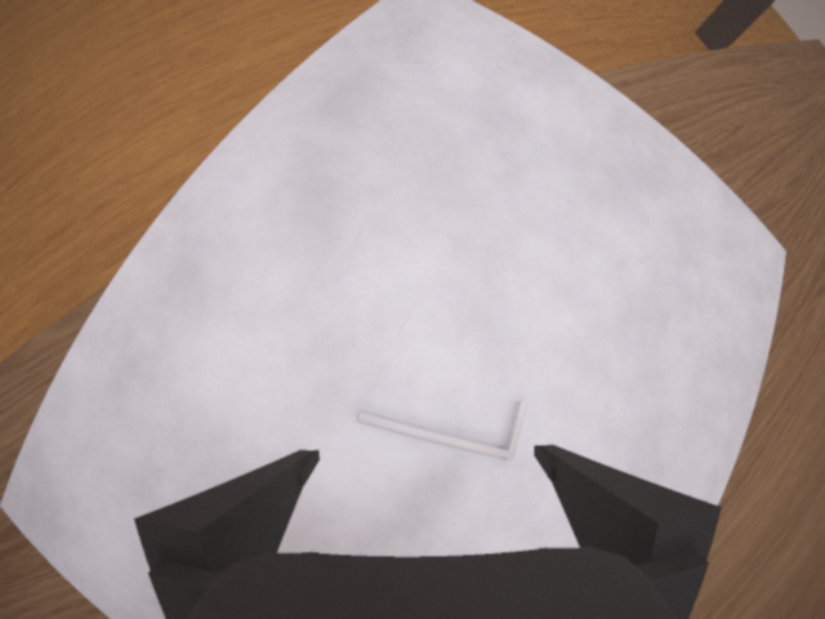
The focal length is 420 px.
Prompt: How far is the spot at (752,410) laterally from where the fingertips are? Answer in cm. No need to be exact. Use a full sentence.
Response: Taken left-right from the claw, the spot at (752,410) is located 26cm right.

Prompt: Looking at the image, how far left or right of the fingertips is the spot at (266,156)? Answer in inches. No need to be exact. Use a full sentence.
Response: Measured sideways from the fingers, the position of the spot at (266,156) is 4in left.

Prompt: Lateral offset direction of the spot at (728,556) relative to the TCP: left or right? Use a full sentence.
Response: With the gripper as reference, the spot at (728,556) sits to the right.

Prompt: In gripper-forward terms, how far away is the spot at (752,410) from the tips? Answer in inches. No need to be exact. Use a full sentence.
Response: The gripper's remaining advance to be level with the spot at (752,410) is 4in.

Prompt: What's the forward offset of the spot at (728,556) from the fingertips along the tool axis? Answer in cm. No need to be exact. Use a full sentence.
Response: The approach-axis offset between the TCP and the spot at (728,556) is 8cm.

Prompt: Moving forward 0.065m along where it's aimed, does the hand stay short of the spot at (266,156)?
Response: Yes

